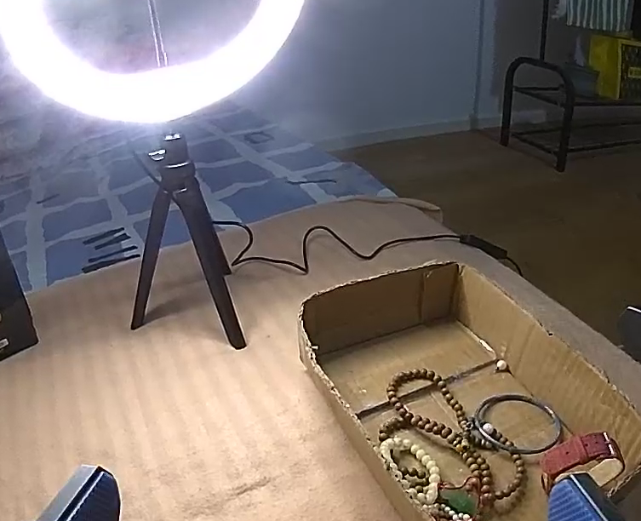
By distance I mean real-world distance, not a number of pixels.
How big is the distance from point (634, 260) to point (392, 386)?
3.742 ft

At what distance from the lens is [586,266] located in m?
1.202

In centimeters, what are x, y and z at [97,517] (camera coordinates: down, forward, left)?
(4.9, 8.7, 4.4)

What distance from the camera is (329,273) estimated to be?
0.586 meters

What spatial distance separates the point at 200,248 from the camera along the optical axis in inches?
18.57

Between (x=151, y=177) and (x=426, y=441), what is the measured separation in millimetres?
747

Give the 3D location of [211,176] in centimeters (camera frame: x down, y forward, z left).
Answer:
(-15.1, 91.0, 19.2)

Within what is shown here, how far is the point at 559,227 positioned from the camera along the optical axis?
4.556 feet

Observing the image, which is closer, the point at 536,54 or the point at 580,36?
the point at 580,36

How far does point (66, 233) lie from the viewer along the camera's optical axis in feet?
2.476

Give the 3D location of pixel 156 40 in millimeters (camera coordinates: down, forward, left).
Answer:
(-185, 394, 134)

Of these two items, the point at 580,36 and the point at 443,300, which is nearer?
the point at 443,300

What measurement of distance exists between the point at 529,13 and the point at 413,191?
1.183 meters

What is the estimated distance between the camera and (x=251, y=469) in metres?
0.355

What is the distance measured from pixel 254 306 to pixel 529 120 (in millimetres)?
2128

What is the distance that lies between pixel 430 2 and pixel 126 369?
189.0 cm

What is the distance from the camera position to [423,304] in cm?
47.6

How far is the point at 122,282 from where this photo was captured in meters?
0.590

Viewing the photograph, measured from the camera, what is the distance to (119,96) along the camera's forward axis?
1.314 ft

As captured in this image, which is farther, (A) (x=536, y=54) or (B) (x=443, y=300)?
(A) (x=536, y=54)

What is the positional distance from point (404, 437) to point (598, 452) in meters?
0.146

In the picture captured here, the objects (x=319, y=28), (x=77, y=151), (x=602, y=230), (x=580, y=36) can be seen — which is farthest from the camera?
(x=580, y=36)

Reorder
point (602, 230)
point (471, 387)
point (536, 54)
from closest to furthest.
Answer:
point (471, 387), point (602, 230), point (536, 54)
